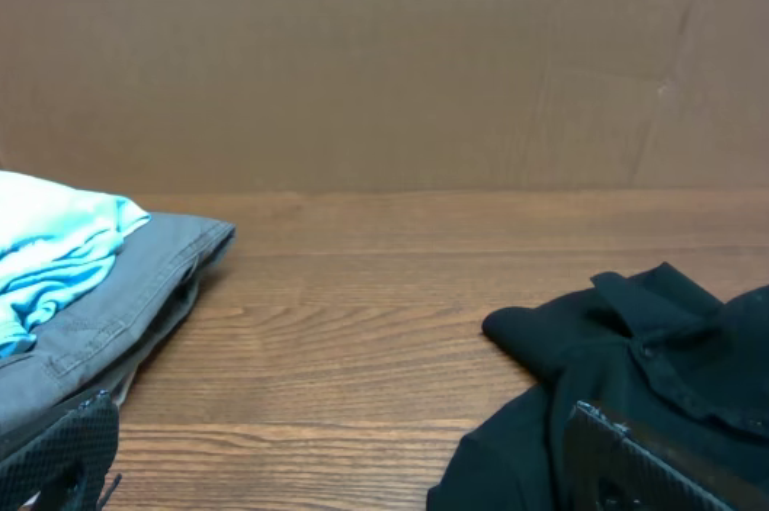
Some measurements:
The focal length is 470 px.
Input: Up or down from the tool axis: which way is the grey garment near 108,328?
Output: down
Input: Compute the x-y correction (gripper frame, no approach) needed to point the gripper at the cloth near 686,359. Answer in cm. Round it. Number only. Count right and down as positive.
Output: (23, 13)
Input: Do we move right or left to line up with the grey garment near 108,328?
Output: left
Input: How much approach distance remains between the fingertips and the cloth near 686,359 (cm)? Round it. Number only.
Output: 18
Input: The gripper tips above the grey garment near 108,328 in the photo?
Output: no
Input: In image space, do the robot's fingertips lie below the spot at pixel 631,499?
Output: no
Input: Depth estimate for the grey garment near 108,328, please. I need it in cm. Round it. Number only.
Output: 29
